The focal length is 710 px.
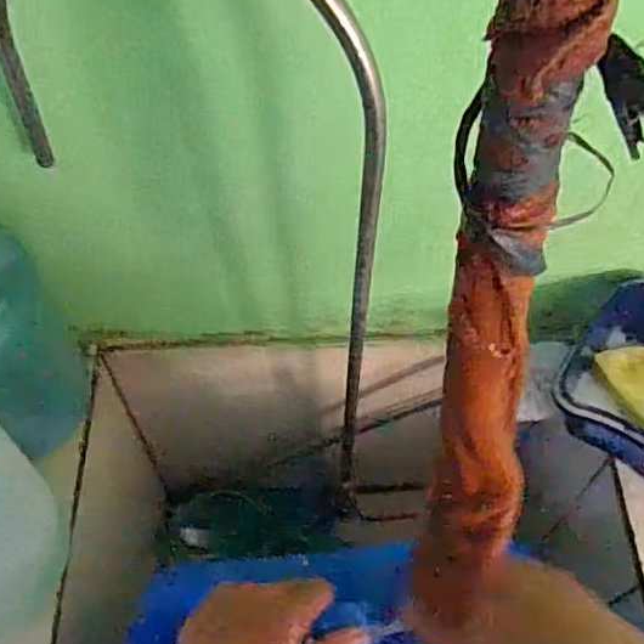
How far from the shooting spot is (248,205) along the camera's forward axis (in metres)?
0.601

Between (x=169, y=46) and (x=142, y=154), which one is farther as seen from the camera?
(x=142, y=154)

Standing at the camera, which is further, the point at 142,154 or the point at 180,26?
the point at 142,154

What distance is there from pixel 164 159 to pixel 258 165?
0.072m

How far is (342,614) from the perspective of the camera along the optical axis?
48.1 centimetres

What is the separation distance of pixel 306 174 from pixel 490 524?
31.7 cm

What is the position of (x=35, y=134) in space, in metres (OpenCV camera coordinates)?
(-0.196, -0.126, 0.497)

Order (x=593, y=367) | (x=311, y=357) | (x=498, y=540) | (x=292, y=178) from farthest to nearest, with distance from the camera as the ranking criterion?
1. (x=311, y=357)
2. (x=593, y=367)
3. (x=292, y=178)
4. (x=498, y=540)

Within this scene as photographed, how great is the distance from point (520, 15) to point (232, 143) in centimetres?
38.1

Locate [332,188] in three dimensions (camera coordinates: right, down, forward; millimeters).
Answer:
(7, -105, 591)

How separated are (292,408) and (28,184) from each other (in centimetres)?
38.3

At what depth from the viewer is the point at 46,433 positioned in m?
0.599

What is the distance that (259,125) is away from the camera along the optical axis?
0.540 m

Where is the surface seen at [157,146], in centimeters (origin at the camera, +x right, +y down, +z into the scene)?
(-12.4, -12.8, 54.6)

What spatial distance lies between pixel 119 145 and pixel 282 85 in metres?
0.128

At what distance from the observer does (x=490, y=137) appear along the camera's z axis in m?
0.222

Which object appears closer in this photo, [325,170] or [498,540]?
[498,540]

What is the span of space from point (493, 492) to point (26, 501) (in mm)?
335

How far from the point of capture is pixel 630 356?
669mm

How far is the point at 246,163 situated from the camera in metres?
0.566

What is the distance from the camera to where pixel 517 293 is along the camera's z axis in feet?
0.881

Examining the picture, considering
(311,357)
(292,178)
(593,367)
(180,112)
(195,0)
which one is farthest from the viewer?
(311,357)

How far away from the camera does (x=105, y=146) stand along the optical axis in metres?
0.535
